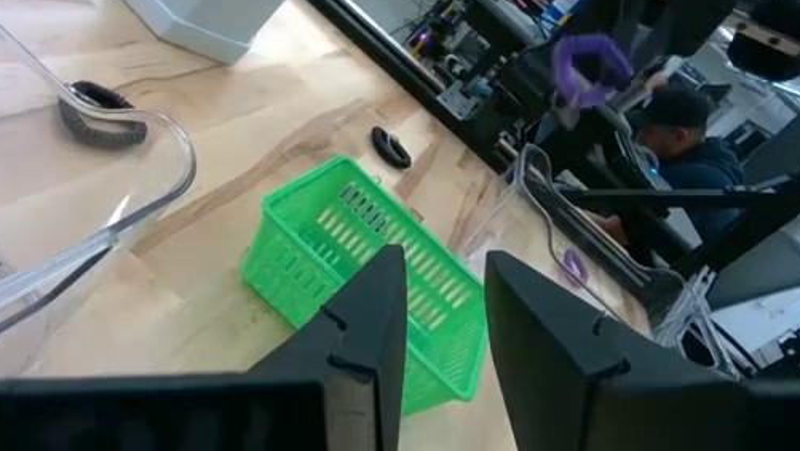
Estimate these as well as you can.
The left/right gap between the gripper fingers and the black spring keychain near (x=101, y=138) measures 18.7 cm to the left.
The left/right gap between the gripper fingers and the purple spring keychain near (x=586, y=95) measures 9.0 cm to the right.
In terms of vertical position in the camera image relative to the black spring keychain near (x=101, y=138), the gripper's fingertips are further down.
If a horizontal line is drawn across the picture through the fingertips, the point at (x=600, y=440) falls below it.
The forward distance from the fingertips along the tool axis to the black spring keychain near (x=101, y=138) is 19.2 cm.
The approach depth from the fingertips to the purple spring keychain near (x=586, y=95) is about 18.8 cm.
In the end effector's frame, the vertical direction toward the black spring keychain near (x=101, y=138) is down.
